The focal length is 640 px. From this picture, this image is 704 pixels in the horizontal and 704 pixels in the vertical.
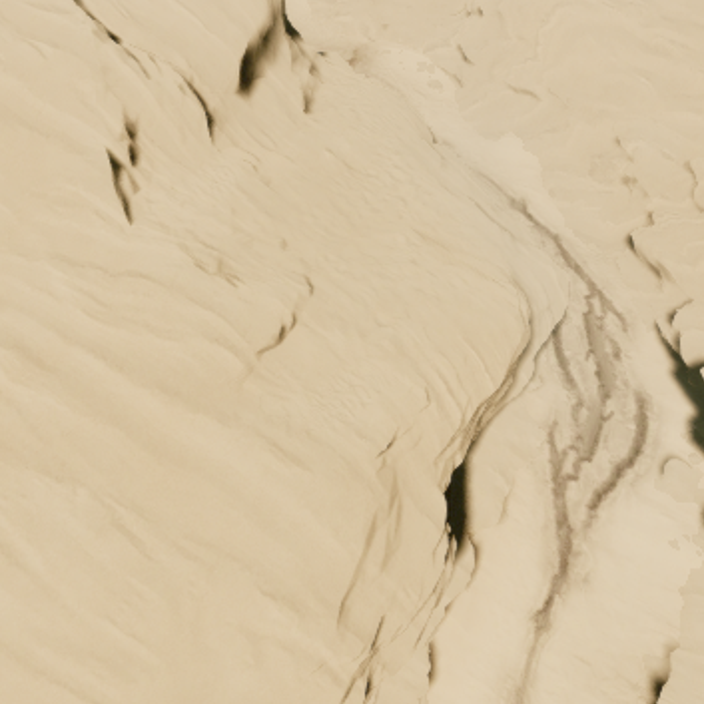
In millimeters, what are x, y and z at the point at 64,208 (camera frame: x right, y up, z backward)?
(-7363, 3743, -16026)

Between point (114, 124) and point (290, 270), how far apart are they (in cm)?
628

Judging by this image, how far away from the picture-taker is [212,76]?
19.6m

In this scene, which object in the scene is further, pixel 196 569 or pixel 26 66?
pixel 26 66

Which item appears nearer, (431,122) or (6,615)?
(6,615)

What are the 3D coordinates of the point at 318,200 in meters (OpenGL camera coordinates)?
(-1.10, 5.01, -20.27)

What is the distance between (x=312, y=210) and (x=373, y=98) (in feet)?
25.9

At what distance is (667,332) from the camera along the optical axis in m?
27.6

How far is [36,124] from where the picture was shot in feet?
53.9

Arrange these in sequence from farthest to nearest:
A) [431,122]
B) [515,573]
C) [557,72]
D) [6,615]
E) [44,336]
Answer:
[431,122] > [557,72] > [515,573] > [44,336] > [6,615]

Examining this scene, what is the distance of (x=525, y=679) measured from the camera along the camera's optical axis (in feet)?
78.6

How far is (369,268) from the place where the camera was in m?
18.4

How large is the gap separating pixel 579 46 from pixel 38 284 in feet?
93.3

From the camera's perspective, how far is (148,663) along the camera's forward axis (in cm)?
1474

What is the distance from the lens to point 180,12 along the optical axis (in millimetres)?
19235

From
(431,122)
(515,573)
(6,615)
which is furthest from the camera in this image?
(431,122)

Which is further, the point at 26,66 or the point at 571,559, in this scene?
the point at 571,559

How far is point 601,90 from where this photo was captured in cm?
3128

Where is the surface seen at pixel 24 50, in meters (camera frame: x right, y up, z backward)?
(-8.98, 8.27, -16.40)

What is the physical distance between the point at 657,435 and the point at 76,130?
24.2 metres

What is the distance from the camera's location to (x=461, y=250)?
2101 centimetres

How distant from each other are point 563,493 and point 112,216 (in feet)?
64.7

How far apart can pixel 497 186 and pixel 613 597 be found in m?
19.7
